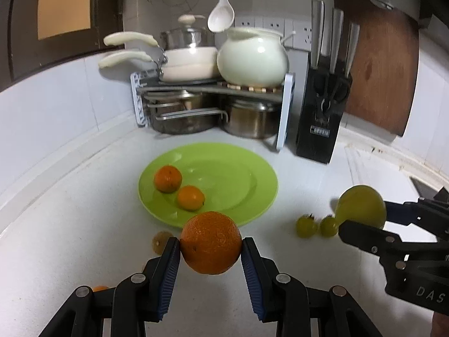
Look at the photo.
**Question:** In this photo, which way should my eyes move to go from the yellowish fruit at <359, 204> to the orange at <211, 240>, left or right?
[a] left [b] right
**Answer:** a

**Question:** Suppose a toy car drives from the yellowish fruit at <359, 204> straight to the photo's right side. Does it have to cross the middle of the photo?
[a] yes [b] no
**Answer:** b

